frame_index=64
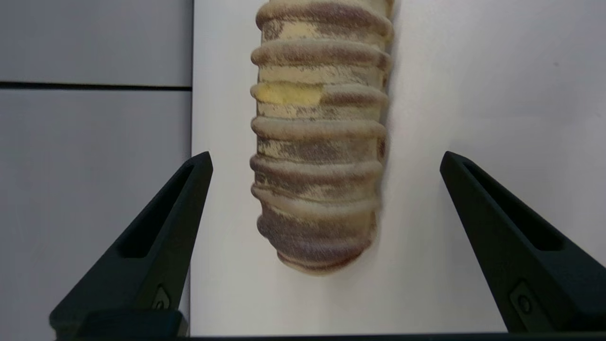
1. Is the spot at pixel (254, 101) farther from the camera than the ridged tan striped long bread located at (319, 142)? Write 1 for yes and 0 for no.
1
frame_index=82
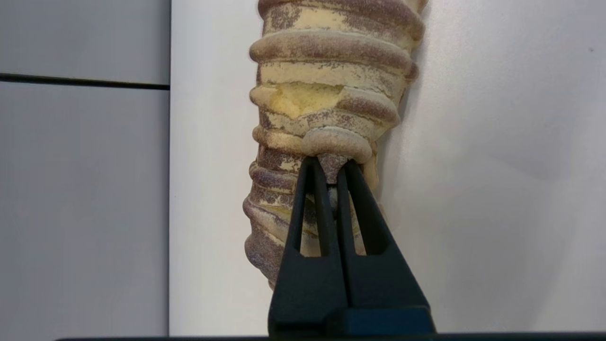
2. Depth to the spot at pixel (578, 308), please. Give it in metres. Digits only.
0.123
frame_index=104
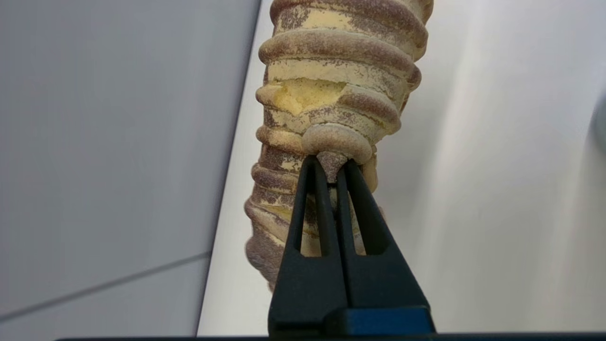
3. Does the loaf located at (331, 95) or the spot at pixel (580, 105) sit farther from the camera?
spot at pixel (580, 105)
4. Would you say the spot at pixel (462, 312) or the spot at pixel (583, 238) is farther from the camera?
spot at pixel (462, 312)
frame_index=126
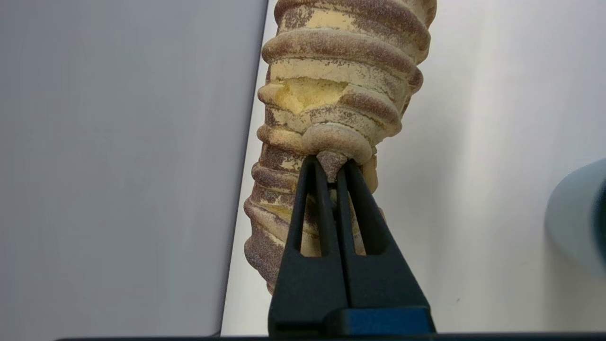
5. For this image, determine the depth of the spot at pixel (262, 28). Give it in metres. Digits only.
0.352
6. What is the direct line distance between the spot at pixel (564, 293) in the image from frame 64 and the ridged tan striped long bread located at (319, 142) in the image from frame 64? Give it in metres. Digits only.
0.093
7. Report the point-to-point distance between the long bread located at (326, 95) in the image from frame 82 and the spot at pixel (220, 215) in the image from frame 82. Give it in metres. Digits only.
0.120
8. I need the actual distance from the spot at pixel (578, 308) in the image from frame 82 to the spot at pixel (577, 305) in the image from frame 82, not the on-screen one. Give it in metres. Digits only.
0.002
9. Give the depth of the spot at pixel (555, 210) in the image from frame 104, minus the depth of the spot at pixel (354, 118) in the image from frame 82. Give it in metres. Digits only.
0.084
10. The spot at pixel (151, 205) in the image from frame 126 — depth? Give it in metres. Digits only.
0.261
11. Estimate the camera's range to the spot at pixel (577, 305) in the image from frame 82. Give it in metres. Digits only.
0.123
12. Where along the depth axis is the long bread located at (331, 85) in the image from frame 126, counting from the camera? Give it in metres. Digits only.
0.106
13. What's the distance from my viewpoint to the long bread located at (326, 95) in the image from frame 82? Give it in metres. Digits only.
0.108
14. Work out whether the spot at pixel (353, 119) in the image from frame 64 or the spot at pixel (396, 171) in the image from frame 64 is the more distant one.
spot at pixel (396, 171) in the image from frame 64
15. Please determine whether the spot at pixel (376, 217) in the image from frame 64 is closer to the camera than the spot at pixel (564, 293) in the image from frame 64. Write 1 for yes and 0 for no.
0
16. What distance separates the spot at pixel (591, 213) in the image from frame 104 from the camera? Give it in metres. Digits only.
0.183
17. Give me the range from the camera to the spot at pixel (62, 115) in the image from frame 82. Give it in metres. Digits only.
0.146
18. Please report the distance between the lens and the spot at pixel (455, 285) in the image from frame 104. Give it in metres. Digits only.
0.215
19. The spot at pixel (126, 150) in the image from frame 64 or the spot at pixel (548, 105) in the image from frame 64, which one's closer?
spot at pixel (548, 105) in the image from frame 64
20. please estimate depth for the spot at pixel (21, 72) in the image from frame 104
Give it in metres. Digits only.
0.164
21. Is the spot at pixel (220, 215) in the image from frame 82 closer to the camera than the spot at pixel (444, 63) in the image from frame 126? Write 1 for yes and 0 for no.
1
